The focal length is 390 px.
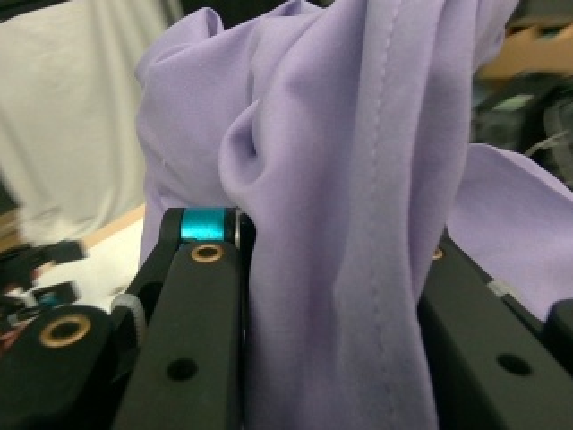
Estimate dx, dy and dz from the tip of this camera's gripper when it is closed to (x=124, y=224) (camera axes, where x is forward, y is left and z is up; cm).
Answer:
(54.2, 28.1, -1.0)

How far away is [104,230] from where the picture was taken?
65.4cm

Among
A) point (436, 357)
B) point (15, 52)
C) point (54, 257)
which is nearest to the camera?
point (436, 357)

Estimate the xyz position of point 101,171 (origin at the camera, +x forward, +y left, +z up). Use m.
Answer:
(1.581, 0.776, 0.184)

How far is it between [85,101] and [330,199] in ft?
5.432

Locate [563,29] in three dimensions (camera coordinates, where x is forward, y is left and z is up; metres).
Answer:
(2.010, -1.374, 0.924)

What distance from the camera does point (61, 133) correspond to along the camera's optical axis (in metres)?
1.462

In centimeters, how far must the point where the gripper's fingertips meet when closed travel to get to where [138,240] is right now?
51.7

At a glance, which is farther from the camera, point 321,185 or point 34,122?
point 34,122

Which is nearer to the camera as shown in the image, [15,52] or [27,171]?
[15,52]

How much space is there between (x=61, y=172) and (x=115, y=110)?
33.2 centimetres

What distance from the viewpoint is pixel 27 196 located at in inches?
58.55

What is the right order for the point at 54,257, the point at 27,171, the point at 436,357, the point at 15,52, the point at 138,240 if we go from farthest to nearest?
1. the point at 27,171
2. the point at 15,52
3. the point at 138,240
4. the point at 54,257
5. the point at 436,357

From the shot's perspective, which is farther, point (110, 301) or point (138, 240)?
point (138, 240)

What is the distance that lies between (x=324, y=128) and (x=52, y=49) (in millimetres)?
1639

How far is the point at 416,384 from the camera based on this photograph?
6.2 cm

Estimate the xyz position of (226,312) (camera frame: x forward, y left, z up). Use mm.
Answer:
(60, 9, -15)

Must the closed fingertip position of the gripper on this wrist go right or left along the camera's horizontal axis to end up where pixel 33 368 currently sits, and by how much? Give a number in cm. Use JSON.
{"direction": "left", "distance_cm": 3.5}

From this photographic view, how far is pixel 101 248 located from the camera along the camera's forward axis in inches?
23.08

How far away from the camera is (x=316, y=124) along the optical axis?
0.256ft

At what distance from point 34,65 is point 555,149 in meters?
1.884

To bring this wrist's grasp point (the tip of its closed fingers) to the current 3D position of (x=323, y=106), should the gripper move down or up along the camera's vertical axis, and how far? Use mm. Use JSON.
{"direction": "up", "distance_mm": 28}

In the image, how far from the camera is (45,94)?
139.2cm

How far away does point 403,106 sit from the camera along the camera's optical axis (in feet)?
0.206

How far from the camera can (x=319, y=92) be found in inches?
3.09

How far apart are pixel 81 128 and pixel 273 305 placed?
1671 mm
